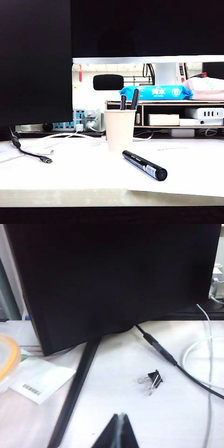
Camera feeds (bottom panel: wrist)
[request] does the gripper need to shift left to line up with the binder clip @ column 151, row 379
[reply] no
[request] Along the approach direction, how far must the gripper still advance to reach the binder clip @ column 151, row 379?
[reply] 17.4 centimetres
